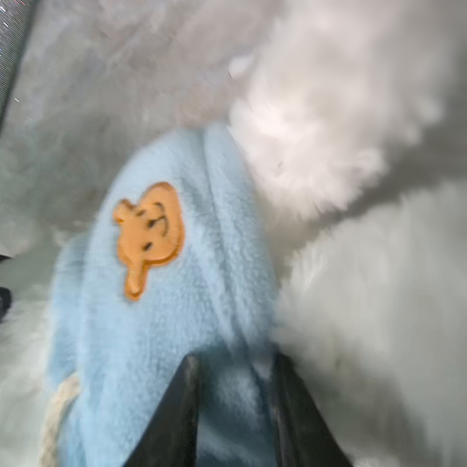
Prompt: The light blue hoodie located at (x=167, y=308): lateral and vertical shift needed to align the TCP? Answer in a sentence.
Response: In the wrist camera view, aligning the jaws with the light blue hoodie located at (x=167, y=308) takes a move of 2.2cm to the left and 1.3cm up.

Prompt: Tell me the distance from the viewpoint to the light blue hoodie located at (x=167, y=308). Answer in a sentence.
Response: From where the picture was taken, the light blue hoodie located at (x=167, y=308) is about 9.9cm away.

